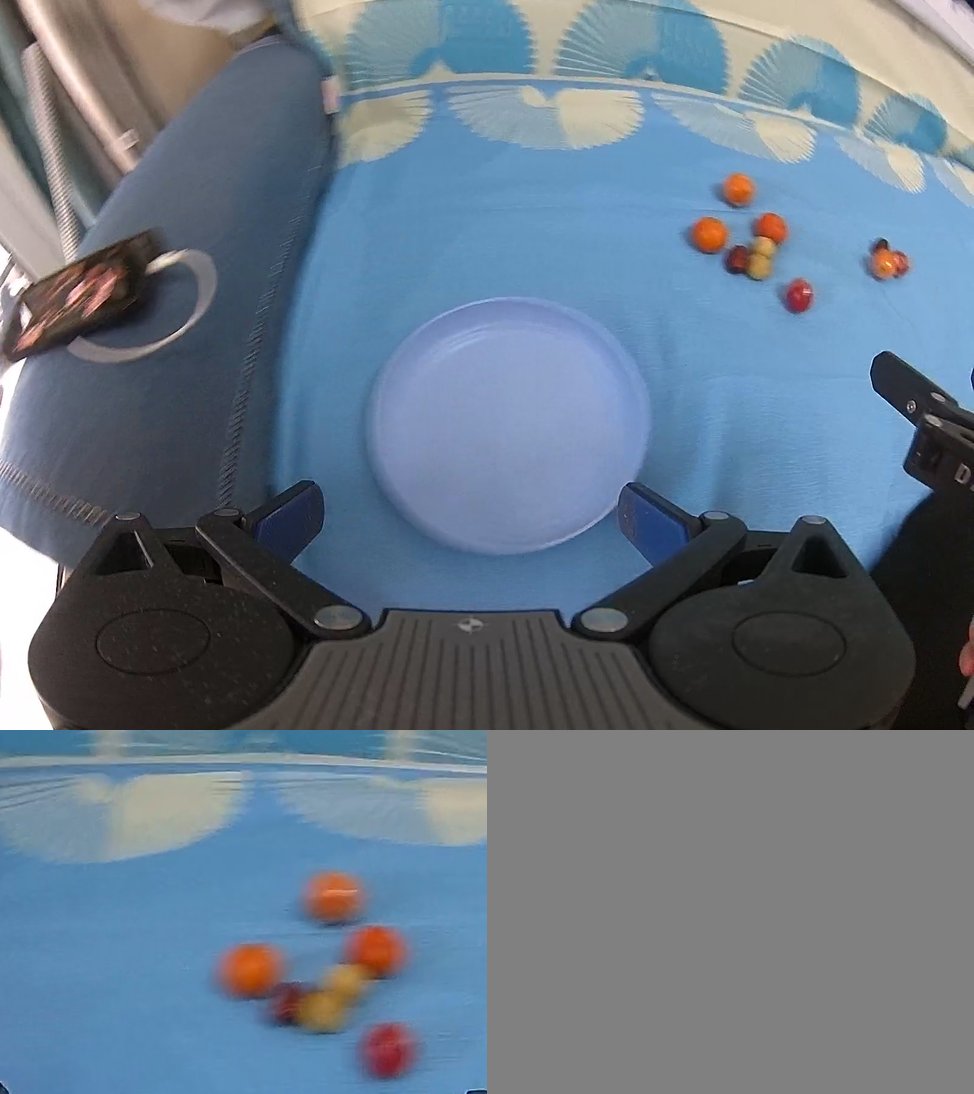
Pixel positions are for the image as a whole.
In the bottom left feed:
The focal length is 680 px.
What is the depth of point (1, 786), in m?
0.69
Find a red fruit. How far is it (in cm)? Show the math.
Location: (388, 1049)
Edges: (387, 1023), (387, 1080)
Apparent size = 1080 - 1023 = 57 px
True size ≈ 3.4 cm
Distance from the camera = focal length · true size / apparent size = 680 · 3.4 / 57 = 40.6 cm
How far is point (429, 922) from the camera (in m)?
0.51
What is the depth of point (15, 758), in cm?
67.5
